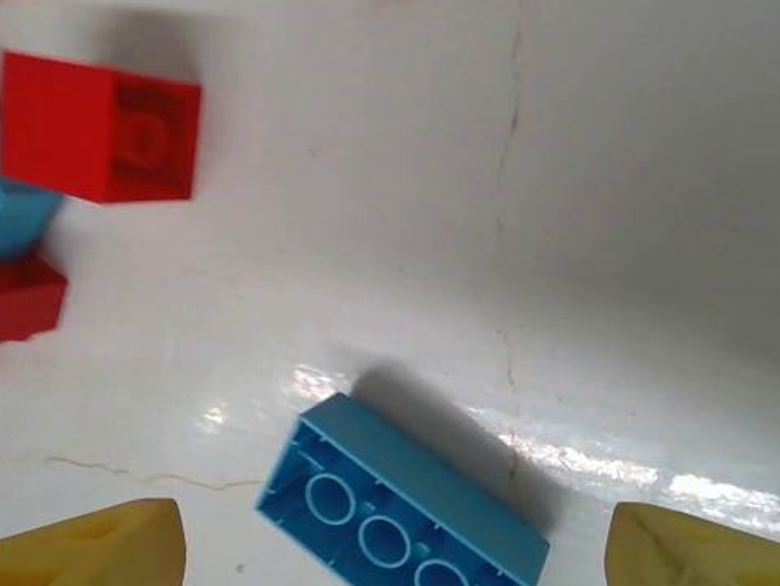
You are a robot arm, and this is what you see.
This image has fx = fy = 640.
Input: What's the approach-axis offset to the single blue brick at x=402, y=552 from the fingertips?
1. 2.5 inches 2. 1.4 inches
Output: 2
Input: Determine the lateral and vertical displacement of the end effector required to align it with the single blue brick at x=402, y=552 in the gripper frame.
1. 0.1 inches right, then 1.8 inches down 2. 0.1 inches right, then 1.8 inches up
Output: 1
